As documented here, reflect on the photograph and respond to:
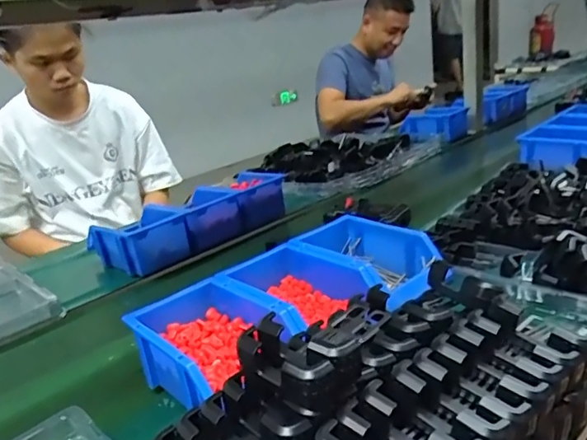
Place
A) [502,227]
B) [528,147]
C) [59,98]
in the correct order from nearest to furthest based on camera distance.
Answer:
[502,227] → [528,147] → [59,98]

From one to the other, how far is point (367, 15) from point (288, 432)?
75.56 inches

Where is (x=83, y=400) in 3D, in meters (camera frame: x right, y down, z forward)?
(-0.241, 0.208, 0.592)

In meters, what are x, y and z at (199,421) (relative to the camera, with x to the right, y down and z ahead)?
(-0.077, 0.164, 0.420)

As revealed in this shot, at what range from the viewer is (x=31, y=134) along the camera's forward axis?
1343 millimetres

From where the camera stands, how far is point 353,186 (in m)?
1.17

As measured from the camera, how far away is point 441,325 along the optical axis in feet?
1.55

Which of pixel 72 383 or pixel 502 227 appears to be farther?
pixel 502 227

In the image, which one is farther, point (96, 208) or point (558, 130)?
point (96, 208)

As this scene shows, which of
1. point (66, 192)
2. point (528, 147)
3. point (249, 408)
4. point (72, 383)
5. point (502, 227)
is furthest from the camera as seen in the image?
point (66, 192)

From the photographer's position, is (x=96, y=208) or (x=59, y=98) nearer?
(x=59, y=98)

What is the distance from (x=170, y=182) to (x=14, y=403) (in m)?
1.00

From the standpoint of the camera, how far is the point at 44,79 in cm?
122.6

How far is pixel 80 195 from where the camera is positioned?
56.03 inches

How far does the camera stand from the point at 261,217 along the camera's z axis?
103.3 centimetres

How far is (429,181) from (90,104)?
945 millimetres

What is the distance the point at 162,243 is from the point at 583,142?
0.88 metres

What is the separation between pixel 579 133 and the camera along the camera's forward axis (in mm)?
1129

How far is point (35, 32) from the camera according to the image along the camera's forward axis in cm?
114.0

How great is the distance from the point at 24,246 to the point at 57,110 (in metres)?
0.39

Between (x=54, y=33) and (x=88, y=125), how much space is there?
0.33 m

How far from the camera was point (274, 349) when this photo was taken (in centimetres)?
42.8

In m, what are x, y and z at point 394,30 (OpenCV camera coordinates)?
(0.397, -0.743, 2.026)
